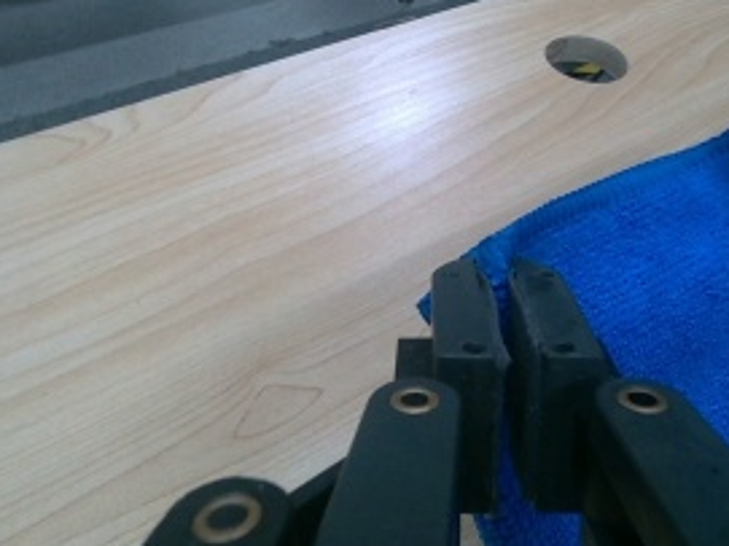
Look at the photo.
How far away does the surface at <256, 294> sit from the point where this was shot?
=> ~22.8 cm.
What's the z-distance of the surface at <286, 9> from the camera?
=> ~149.5 cm.
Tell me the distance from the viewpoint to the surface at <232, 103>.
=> ~30.1 cm.
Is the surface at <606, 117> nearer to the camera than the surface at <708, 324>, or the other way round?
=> The surface at <708, 324>.
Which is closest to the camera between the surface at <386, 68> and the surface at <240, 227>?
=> The surface at <240, 227>.
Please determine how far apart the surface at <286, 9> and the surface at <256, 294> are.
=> ~144.2 cm.
